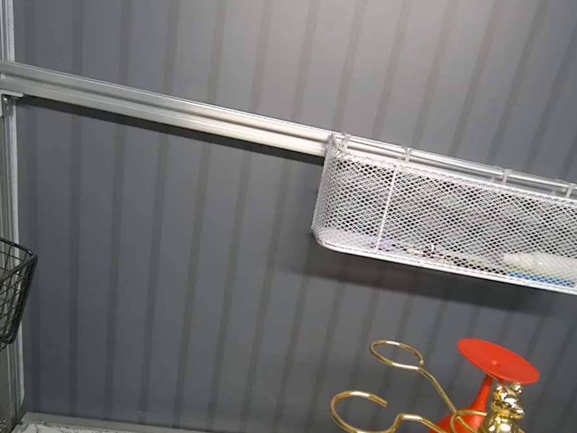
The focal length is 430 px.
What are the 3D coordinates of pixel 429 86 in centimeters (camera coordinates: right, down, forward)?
(18.7, -15.6, 60.3)

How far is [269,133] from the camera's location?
586 millimetres

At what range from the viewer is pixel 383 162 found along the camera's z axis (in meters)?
0.491

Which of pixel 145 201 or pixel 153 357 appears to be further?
pixel 153 357

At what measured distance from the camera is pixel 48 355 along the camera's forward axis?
25.57 inches

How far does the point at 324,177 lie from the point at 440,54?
21.6cm

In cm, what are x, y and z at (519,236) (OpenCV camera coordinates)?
(28.1, 2.6, 52.9)

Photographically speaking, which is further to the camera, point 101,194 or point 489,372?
point 101,194

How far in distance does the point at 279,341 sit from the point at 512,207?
37.3 cm

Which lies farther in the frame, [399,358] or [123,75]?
[399,358]

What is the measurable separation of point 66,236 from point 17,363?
0.216m

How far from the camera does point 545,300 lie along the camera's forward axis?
2.243 ft

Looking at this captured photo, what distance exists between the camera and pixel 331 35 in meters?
0.584

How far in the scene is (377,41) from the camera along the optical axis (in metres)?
0.588

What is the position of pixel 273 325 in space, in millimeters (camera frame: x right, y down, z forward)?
(-24, 163, 663)

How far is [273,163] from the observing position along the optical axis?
2.007ft

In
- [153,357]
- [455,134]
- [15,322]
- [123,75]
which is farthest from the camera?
[153,357]

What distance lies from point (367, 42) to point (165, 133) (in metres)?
0.285

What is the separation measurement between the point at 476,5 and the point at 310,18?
0.210 metres

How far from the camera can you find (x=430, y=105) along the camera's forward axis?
0.609 metres

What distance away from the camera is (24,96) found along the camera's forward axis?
56.0 cm

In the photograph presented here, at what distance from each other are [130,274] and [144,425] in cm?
25.4

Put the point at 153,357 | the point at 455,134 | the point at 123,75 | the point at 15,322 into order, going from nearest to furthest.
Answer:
the point at 15,322 → the point at 123,75 → the point at 455,134 → the point at 153,357
